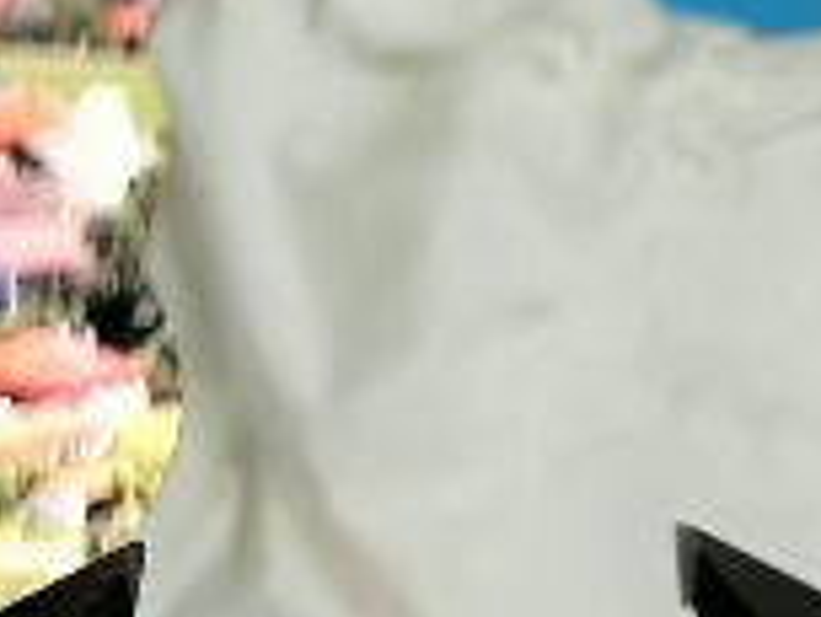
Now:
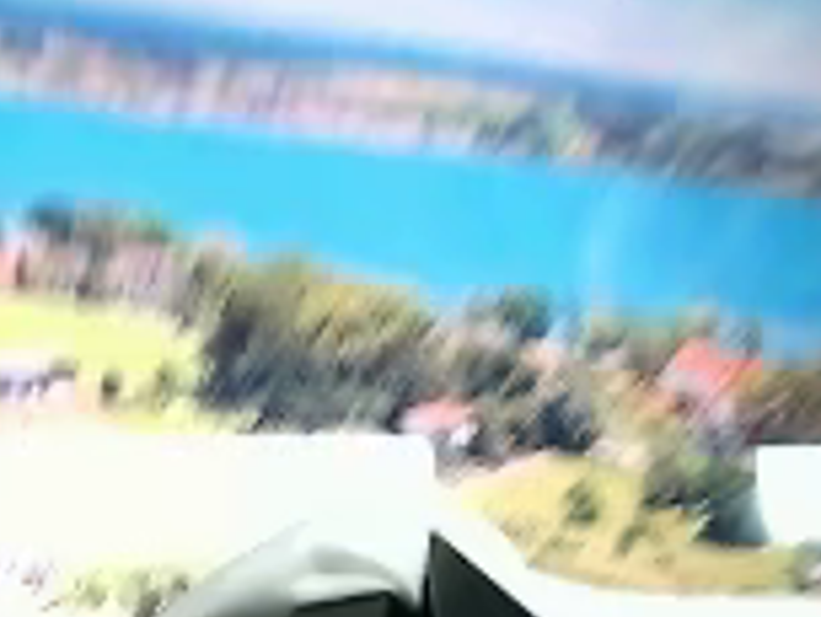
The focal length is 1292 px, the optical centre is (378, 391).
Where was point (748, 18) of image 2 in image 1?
out of view
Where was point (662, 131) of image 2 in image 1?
out of view
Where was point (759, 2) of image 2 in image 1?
out of view
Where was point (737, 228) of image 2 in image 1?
out of view
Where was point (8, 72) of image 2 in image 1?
out of view
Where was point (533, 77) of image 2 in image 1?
out of view
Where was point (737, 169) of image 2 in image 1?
out of view
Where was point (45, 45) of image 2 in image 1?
out of view
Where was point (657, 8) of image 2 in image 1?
out of view
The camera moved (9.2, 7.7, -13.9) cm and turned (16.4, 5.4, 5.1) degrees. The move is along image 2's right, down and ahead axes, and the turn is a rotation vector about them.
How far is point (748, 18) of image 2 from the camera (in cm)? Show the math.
Same point in image 1: out of view, so can't triangulate
Depth: about 88.7 cm
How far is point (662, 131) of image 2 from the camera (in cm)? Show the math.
Same point in image 1: out of view, so can't triangulate
Depth: about 80.6 cm
